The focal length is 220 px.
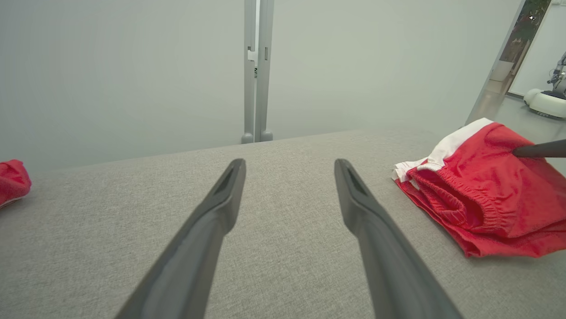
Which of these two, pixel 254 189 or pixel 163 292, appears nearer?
pixel 163 292

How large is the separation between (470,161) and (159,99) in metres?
0.643

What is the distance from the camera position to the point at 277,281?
18.7cm

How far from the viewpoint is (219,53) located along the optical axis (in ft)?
1.879

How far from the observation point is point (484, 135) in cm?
28.6

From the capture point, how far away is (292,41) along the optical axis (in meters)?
0.639

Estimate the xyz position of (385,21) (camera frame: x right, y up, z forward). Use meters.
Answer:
(0.343, 0.463, 0.724)

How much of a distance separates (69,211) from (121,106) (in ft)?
1.301

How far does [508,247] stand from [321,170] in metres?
0.223

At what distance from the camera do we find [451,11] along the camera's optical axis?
80.6 cm

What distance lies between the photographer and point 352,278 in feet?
0.644

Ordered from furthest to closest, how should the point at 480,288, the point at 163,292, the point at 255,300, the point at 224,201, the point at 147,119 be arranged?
1. the point at 147,119
2. the point at 480,288
3. the point at 255,300
4. the point at 224,201
5. the point at 163,292

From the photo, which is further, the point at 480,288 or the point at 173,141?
the point at 173,141

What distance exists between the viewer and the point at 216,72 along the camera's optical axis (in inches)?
23.31

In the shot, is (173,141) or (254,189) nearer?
(254,189)

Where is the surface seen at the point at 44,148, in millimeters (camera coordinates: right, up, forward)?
(-565, 25, 497)

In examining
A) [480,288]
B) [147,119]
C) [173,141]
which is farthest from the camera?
[173,141]

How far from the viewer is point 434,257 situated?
0.733ft

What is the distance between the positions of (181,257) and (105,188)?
277 mm

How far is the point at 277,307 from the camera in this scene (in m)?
0.170

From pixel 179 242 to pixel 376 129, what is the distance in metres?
0.547

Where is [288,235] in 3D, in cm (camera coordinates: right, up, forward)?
(0.5, -7.6, 22.7)

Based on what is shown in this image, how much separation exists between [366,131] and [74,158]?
28.36 inches
